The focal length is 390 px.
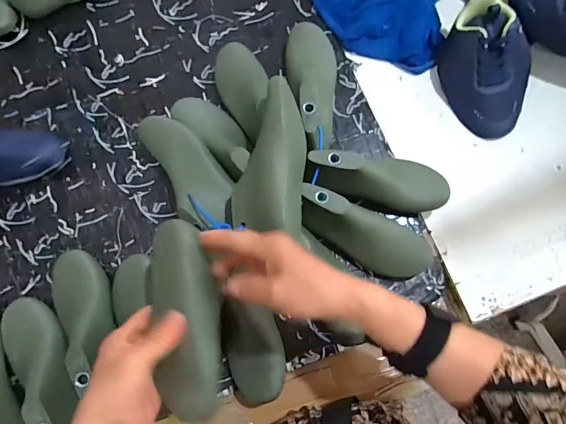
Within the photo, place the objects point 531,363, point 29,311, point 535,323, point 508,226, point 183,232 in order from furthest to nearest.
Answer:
point 535,323
point 508,226
point 29,311
point 183,232
point 531,363

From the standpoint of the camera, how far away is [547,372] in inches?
11.06

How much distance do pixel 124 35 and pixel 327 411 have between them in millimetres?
580

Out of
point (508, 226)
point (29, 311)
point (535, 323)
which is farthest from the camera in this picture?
point (535, 323)

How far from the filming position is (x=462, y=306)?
0.509 m

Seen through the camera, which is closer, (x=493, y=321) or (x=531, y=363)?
(x=531, y=363)

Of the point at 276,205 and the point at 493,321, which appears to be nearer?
the point at 276,205

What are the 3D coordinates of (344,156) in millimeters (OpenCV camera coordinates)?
(73, -64, 470)

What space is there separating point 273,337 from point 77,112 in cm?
41.3

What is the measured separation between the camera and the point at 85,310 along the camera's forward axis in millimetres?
451

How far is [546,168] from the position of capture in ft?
1.864

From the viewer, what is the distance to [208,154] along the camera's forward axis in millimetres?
491

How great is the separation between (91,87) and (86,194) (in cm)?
15.9

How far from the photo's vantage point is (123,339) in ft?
1.120

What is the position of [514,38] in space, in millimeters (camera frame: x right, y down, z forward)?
(313, -231, 540)

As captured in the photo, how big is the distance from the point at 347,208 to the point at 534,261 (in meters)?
0.286

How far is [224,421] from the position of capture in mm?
479

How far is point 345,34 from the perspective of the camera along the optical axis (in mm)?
602

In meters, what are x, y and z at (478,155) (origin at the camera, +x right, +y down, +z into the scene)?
(0.278, -0.078, 0.559)

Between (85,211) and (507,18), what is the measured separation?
625 mm

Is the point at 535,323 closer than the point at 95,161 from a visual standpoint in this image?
No

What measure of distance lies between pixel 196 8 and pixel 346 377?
568 millimetres

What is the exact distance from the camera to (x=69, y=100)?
1.899 feet
